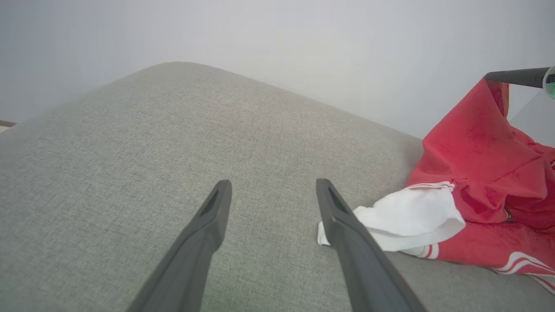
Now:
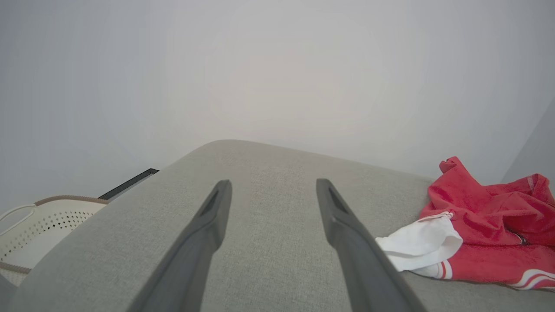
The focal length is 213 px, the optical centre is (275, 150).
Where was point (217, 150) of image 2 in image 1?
[169, 73]
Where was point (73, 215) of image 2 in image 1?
out of view
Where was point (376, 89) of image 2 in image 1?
[379, 22]
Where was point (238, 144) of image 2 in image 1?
[198, 68]
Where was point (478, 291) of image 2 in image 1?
[459, 273]
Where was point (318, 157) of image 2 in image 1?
[298, 98]
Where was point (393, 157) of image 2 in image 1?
[377, 109]
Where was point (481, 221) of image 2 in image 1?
[479, 196]
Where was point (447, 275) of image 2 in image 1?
[432, 255]
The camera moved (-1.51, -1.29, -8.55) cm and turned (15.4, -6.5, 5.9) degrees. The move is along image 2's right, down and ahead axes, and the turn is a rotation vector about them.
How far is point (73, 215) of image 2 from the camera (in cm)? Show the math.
Same point in image 1: out of view, so can't triangulate
Depth: about 63.9 cm
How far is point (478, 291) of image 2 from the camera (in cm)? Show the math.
Same point in image 1: (459, 273)
Lens distortion: too large to triangulate
Depth: about 22.9 cm
